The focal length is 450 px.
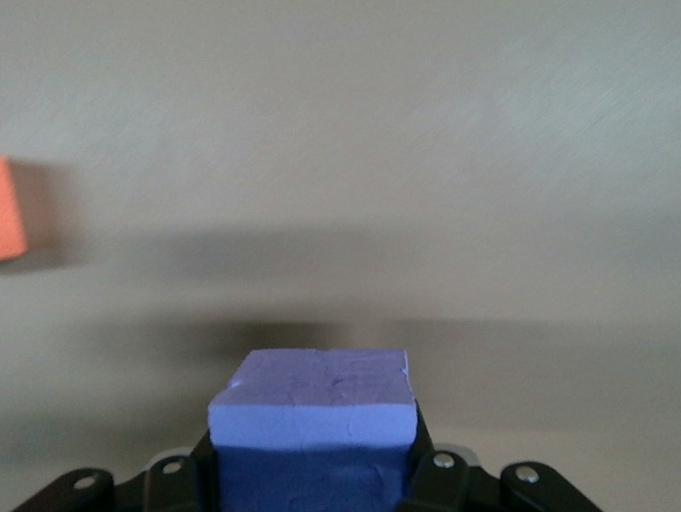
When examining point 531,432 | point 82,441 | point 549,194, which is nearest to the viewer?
point 549,194

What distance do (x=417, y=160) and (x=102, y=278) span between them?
194mm

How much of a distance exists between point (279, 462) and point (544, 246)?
174mm

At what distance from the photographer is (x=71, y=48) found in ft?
0.818

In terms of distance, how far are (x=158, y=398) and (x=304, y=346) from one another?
0.324 feet

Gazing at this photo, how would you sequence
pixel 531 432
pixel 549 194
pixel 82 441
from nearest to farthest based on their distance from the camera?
1. pixel 549 194
2. pixel 531 432
3. pixel 82 441

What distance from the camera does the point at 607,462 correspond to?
243mm

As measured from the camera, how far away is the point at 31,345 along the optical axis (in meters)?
0.278

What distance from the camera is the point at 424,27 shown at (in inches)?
8.79

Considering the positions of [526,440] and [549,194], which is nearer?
[549,194]

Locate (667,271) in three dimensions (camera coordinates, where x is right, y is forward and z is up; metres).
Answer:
(0.167, 0.223, -0.008)

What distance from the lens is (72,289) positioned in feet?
0.885

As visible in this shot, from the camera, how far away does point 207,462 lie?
0.120 m

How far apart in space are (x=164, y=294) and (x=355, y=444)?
0.591 feet

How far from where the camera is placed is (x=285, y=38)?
0.233 metres

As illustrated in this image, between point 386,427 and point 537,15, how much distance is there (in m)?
0.207

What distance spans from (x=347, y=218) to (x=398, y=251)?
0.107ft

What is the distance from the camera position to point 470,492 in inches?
4.21

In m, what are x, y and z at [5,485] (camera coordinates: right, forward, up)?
(-0.217, 0.296, -0.149)

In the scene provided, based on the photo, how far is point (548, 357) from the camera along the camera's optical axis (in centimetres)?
23.8

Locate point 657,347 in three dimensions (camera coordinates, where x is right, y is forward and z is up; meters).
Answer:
(0.166, 0.229, -0.048)

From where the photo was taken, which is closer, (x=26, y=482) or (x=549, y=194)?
(x=549, y=194)
